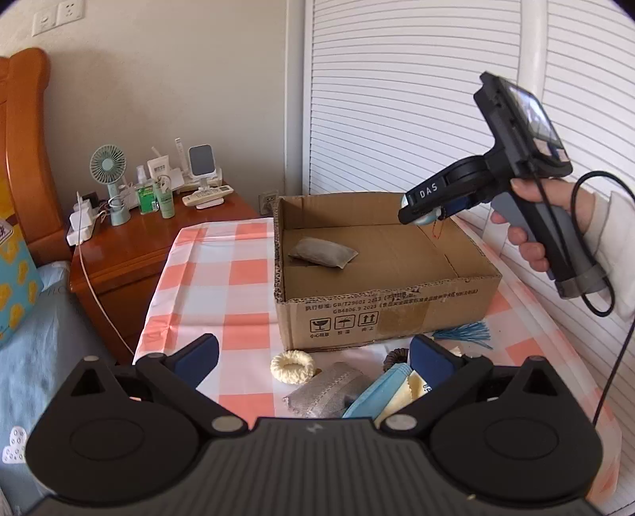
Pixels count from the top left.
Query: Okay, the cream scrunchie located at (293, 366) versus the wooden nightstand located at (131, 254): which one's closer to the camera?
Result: the cream scrunchie
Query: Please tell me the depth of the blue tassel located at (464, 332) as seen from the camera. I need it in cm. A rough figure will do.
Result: around 33 centimetres
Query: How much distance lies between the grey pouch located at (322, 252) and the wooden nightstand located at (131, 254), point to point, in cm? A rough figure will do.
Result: around 43 centimetres
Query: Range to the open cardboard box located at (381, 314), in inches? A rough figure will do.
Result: around 11 inches
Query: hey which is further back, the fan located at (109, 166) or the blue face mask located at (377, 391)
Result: the fan
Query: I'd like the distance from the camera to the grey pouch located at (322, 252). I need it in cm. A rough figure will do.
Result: around 40 centimetres
